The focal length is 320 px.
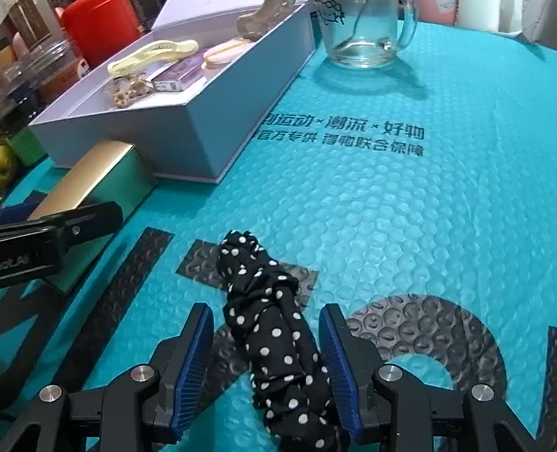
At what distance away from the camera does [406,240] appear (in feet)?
0.470

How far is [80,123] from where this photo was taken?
0.656 ft

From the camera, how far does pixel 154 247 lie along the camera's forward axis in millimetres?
172

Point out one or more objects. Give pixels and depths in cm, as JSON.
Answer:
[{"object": "spoon", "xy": [361, 14], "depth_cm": 22.1}, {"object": "teal mat", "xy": [480, 236], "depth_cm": 13.5}, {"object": "black polka-dot scrunchie", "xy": [273, 340], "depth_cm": 10.9}]

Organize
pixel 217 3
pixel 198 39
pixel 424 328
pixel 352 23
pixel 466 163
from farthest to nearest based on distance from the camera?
1. pixel 198 39
2. pixel 217 3
3. pixel 352 23
4. pixel 466 163
5. pixel 424 328

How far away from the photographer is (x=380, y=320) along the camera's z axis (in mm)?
122

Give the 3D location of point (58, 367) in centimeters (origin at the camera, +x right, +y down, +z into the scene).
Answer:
(-11.9, 7.8, 13.1)

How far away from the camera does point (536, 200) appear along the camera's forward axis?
13.8 cm

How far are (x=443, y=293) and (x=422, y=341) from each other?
24 millimetres

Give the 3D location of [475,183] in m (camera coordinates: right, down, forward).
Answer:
(0.112, -0.024, 0.155)

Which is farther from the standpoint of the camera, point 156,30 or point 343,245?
point 156,30

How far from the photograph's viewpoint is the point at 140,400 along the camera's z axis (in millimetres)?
65

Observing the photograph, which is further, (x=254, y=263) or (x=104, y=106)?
(x=104, y=106)

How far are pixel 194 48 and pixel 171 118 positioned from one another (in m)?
0.229

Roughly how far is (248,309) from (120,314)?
0.077 meters

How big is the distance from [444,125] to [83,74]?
15.91 inches

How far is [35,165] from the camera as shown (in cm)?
30.1

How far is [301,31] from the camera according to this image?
26.9 centimetres
